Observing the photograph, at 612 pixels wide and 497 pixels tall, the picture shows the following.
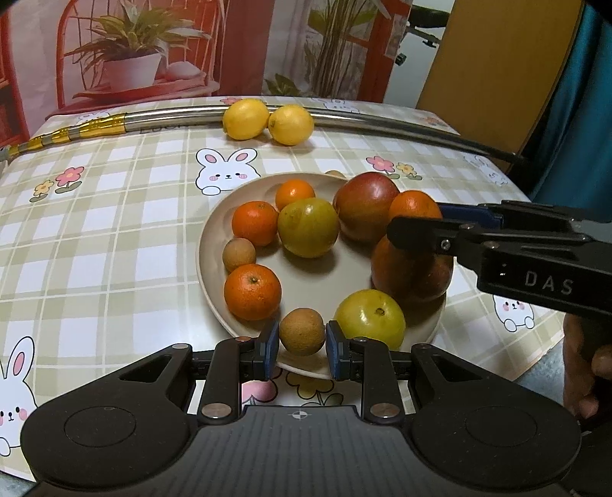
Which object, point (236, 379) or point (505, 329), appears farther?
point (505, 329)

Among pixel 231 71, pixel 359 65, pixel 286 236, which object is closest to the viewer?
pixel 286 236

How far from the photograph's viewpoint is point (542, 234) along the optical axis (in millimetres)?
92

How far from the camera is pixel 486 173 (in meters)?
0.45

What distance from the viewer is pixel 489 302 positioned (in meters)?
0.24

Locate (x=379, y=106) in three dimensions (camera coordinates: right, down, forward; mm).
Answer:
(176, -340, 558)

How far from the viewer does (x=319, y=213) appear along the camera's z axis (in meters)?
0.21

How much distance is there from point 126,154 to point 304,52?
548 mm

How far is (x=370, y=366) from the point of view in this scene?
3.34 inches

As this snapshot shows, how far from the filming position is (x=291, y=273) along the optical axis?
0.734 feet

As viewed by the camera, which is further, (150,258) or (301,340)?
(150,258)

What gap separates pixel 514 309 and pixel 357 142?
12.42 inches

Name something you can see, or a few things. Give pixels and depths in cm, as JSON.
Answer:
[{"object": "long metal pole", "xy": [382, 124], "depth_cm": 42.1}, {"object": "small brown fruit", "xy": [238, 254], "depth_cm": 19.8}, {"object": "green-yellow fruit", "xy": [370, 319], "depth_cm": 16.2}, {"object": "beige plate", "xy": [212, 233], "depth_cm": 21.1}]

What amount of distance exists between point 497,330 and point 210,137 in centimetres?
40.5

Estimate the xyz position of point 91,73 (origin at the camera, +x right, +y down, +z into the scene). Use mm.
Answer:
(-483, -429, 420)

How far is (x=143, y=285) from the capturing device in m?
0.20

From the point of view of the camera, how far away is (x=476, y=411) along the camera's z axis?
0.05 metres

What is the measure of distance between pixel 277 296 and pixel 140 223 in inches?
6.05
